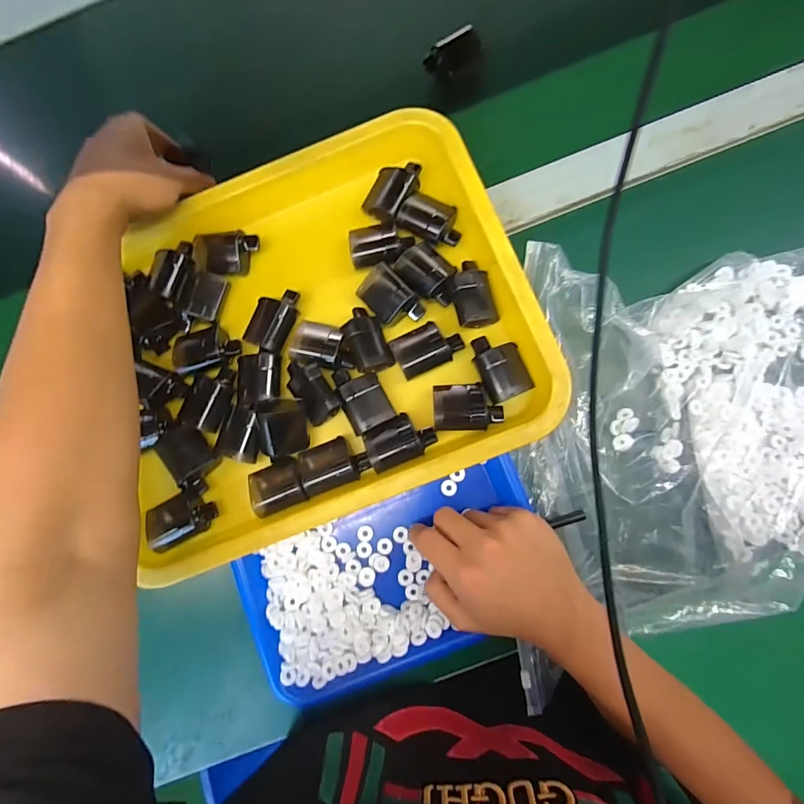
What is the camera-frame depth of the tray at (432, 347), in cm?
35.3
